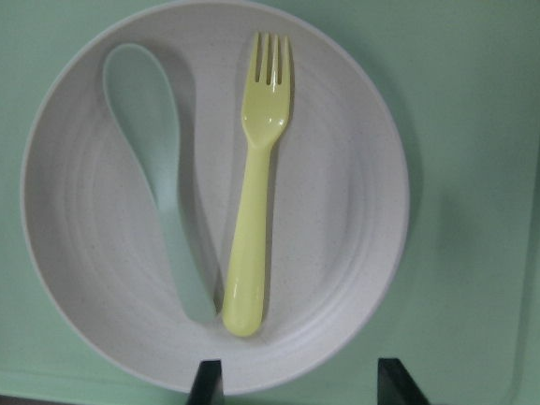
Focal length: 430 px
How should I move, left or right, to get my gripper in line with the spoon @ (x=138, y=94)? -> Left
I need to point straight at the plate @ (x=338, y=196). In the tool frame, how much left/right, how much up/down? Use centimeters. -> Right 2.7 cm / up 6.5 cm
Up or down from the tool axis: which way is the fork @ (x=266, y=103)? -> Up
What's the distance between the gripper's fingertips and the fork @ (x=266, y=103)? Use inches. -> Approximately 5.7 in
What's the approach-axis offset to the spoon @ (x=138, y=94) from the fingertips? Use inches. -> Approximately 3.3 in
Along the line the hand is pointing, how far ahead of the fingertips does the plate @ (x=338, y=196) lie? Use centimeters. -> Approximately 8.6 cm
